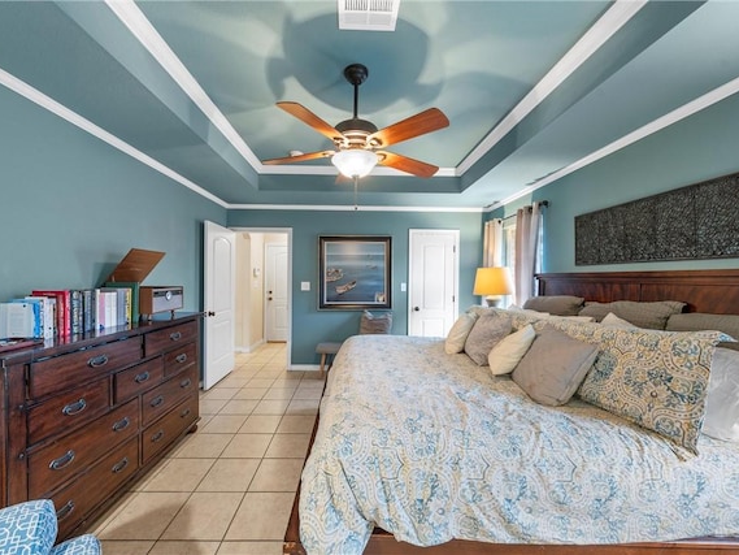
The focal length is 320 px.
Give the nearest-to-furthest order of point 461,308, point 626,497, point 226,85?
point 626,497, point 226,85, point 461,308

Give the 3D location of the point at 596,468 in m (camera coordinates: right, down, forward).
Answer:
(0.83, 0.71, 1.21)

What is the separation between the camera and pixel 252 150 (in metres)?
3.22

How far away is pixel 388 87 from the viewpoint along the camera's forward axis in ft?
7.15

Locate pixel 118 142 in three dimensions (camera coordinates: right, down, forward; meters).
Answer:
(-1.92, -1.03, 2.33)

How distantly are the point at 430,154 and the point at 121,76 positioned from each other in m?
2.61

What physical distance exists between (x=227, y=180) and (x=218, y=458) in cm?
261

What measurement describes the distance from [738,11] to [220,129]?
118 inches

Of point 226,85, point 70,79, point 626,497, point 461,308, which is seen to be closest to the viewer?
point 626,497

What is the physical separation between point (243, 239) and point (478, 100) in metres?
4.49

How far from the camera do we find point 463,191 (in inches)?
149

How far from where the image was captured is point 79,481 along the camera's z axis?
153 cm

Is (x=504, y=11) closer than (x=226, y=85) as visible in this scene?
Yes

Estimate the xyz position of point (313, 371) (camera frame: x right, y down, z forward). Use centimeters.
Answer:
(-83, 136, 458)

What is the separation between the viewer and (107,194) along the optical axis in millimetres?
2261

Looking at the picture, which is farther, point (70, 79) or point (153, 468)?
point (153, 468)

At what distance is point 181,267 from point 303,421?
2116 millimetres

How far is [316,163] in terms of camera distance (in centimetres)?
359

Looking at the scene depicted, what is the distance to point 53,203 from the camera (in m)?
1.83

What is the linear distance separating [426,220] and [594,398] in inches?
137

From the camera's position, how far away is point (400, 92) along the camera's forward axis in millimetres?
2245

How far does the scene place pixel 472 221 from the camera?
15.7 feet

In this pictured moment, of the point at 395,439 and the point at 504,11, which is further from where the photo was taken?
the point at 504,11
